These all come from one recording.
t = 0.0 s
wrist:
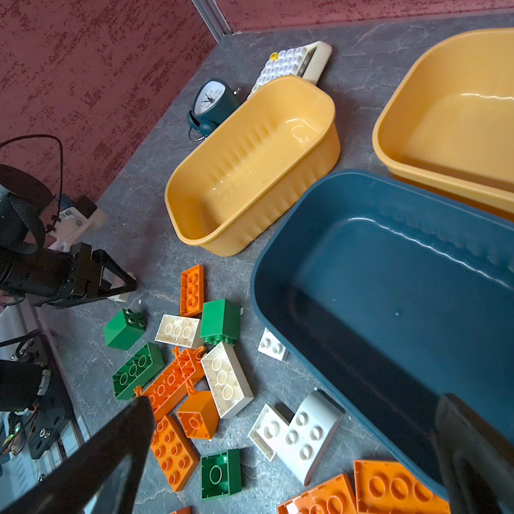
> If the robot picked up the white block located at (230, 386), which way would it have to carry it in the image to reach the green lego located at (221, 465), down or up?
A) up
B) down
B)
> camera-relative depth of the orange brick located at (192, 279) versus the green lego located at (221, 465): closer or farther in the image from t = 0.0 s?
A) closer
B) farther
B)
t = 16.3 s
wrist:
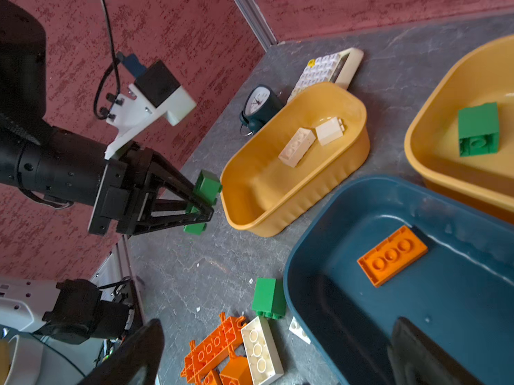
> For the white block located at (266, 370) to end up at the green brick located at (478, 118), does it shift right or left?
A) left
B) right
B)
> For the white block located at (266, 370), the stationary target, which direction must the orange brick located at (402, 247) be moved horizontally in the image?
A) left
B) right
A)
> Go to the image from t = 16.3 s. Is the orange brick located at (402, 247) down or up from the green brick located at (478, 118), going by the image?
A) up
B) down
B)
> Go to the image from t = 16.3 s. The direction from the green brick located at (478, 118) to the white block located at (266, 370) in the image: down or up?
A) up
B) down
B)
